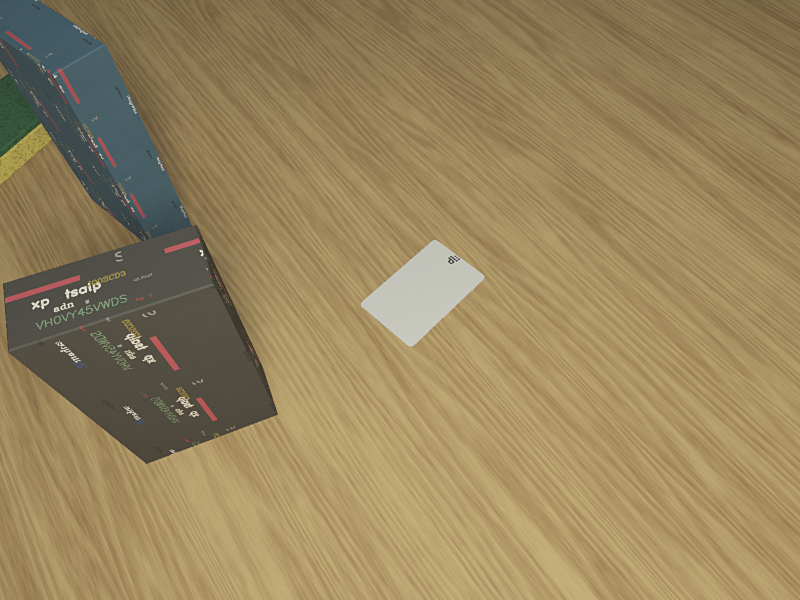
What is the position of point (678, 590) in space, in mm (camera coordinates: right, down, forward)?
(165, 172, 359)

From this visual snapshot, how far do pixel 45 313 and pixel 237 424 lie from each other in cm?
16.3

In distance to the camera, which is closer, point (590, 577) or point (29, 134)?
point (590, 577)

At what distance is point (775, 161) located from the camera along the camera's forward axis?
53.9cm

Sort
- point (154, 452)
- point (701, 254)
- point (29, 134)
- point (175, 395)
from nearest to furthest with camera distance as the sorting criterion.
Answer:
point (175, 395) < point (154, 452) < point (701, 254) < point (29, 134)

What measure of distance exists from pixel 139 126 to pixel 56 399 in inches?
7.80

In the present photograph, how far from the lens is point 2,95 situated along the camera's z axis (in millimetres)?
551

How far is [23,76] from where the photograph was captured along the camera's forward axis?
388mm

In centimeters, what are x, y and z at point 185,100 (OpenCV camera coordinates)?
(-20.7, -19.2, 58.5)

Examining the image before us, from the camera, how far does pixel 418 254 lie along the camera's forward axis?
1.598 ft

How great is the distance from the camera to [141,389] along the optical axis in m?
0.324

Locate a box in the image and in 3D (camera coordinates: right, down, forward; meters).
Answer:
(142, 344), at (-0.124, 0.021, 0.293)

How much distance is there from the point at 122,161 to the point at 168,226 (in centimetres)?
7.7

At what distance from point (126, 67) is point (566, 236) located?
46.5 cm

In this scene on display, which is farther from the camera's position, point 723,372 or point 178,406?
point 723,372

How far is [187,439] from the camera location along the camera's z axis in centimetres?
39.4

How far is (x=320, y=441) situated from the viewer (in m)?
0.408

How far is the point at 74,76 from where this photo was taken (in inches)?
13.84
